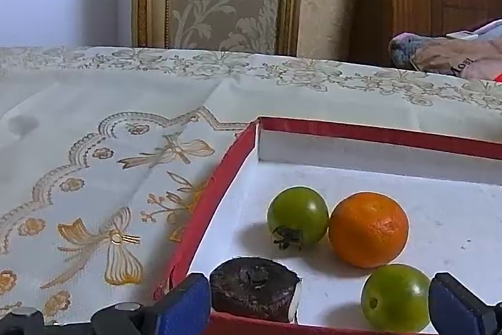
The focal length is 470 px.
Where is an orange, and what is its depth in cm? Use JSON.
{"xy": [368, 229], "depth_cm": 24.1}
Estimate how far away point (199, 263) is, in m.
0.219
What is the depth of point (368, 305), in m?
0.203
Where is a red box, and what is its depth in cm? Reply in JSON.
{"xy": [451, 145], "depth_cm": 34.5}
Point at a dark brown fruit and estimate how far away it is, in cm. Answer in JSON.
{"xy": [255, 290], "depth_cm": 19.6}
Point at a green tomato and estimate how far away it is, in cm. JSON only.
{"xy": [297, 217], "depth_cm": 24.9}
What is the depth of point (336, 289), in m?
0.237
